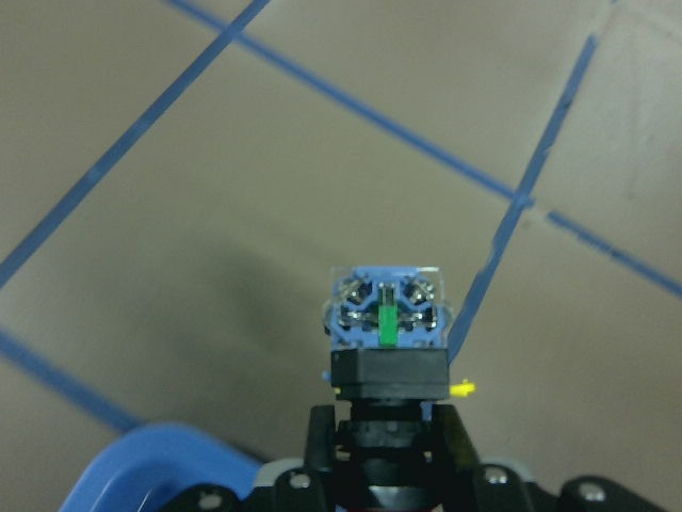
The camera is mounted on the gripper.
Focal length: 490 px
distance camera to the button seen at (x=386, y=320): 149 mm
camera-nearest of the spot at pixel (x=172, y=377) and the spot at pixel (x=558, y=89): the spot at pixel (x=172, y=377)
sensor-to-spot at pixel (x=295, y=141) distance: 334 mm
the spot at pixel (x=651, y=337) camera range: 322 mm
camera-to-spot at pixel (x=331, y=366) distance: 147 mm
